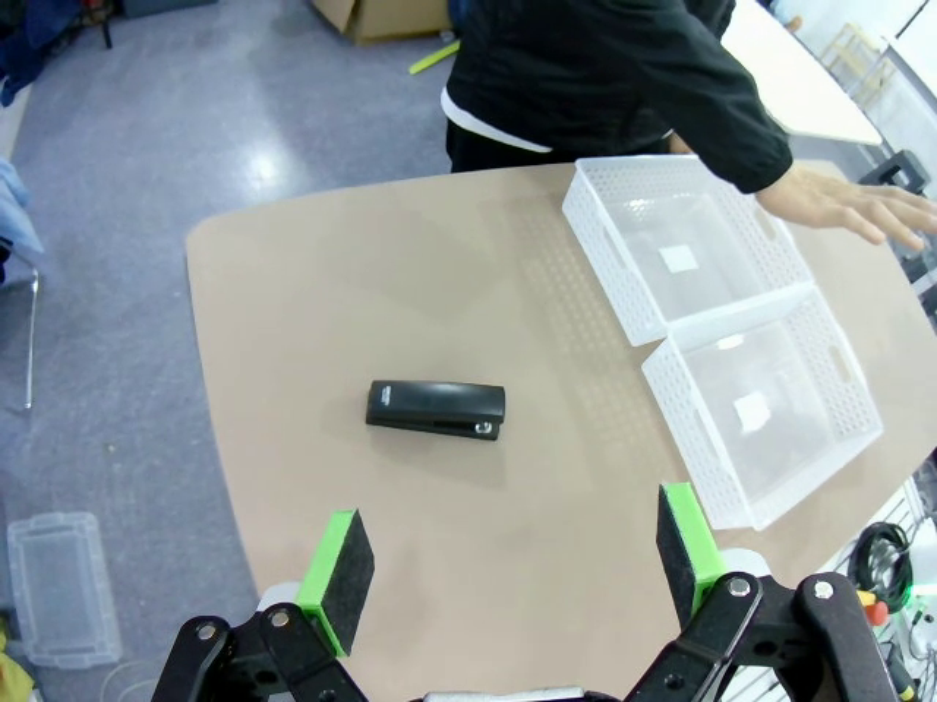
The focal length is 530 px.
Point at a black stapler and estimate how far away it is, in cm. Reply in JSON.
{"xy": [435, 408], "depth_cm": 42.7}
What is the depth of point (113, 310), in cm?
131.1
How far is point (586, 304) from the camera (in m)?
0.567
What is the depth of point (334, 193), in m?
0.546
